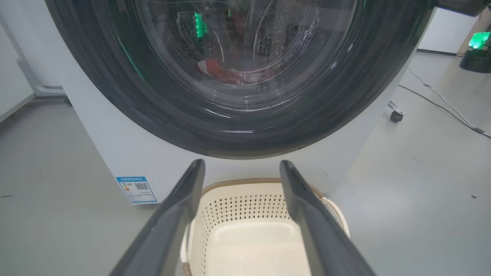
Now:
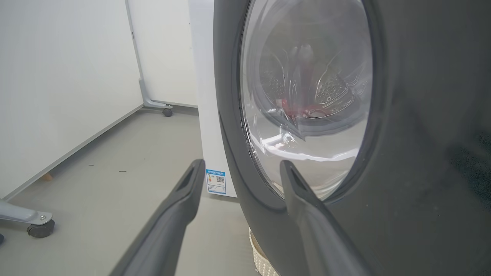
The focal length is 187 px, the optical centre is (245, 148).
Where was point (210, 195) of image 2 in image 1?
[137, 207]
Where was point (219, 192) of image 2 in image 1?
[147, 201]
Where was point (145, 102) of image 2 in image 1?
[36, 91]
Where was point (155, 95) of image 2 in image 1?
[45, 79]
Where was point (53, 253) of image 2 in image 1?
out of view
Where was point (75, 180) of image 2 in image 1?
out of view
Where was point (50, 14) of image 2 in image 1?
out of view
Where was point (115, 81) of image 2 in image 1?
out of view
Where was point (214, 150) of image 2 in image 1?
[116, 149]
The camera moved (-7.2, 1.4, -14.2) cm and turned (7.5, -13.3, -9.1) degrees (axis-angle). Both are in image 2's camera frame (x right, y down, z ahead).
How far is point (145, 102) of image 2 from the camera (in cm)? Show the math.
In image 1: (36, 91)
Lens distortion: too large to triangulate
Estimated depth ≈ 118.7 cm
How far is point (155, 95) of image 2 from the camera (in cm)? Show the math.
In image 1: (45, 79)
Lens distortion: too large to triangulate
Estimated depth ≈ 117.1 cm
